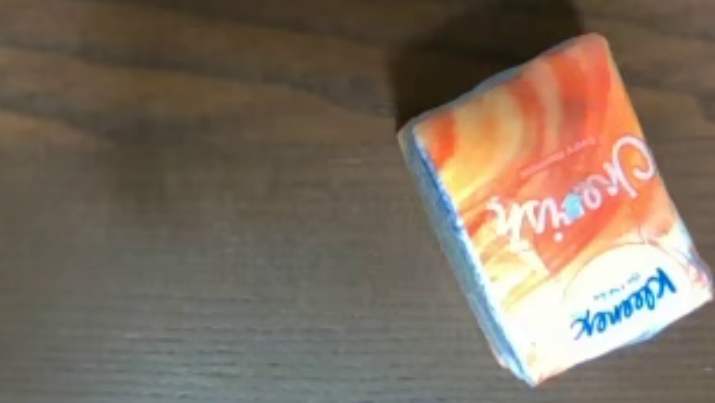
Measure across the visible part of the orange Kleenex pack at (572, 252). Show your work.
Actual size ~ 7.2 cm
Opposite edges: (495, 77), (615, 347)
Apparent size = sqrt((615 - 495)**2 + (347 - 77)**2) = 295 px
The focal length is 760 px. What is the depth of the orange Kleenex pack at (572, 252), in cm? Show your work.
Depth = focal length * actual size / apparent size = 760 * 7.2 / 295 = 18.5 cm
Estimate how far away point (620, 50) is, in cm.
20.5
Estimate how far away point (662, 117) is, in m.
0.208
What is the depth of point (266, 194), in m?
0.209
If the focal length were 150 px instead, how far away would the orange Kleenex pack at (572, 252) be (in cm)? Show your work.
Depth = focal length * actual size / apparent size = 150 * 7.2 / 295 = 3.7 cm
